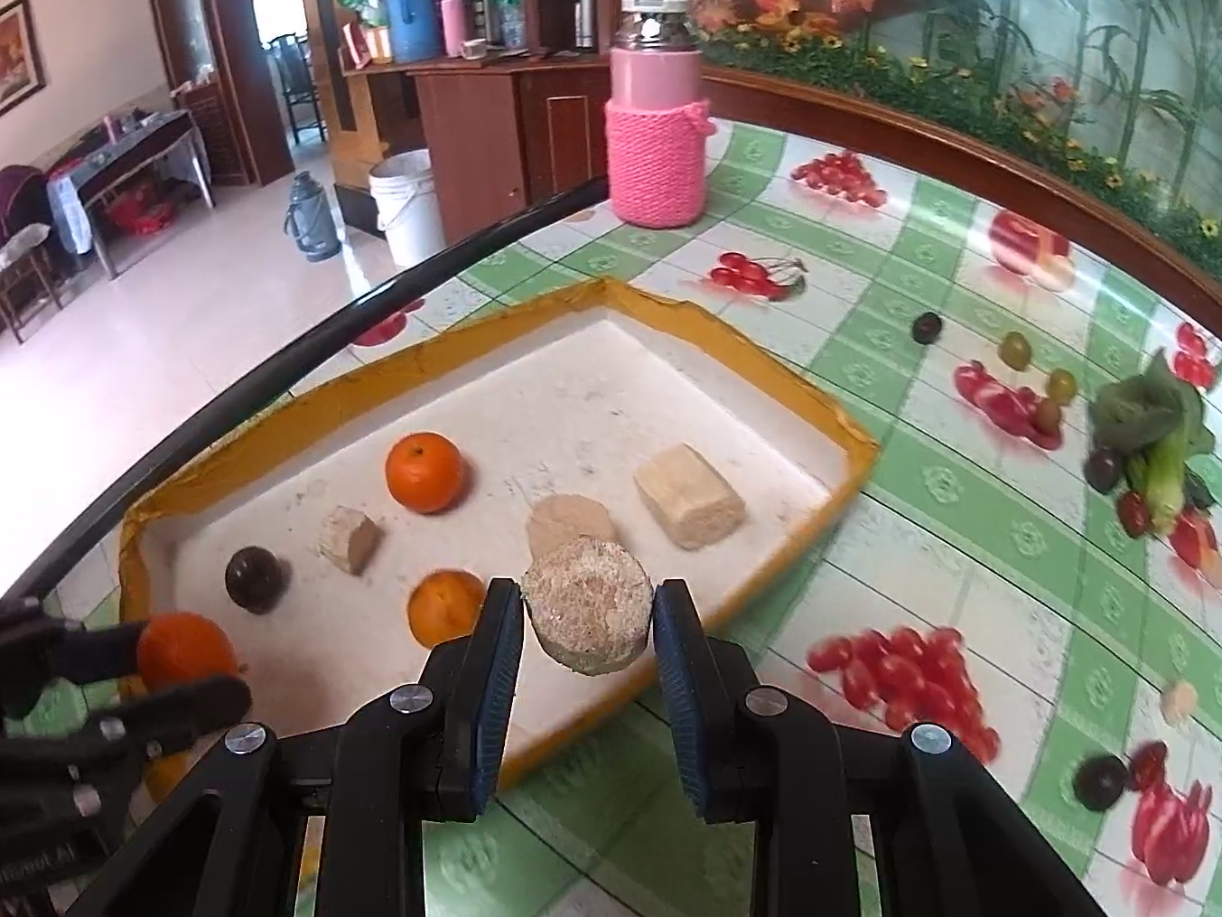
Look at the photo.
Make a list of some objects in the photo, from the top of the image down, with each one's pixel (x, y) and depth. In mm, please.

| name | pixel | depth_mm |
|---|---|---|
| white bucket | [402, 187] | 1627 |
| blue thermos | [309, 219] | 1842 |
| dark round fruit | [927, 328] | 303 |
| beige food chunk | [694, 504] | 203 |
| beige food chunk | [555, 520] | 202 |
| beige food chunk | [349, 538] | 209 |
| dark round fruit | [255, 578] | 199 |

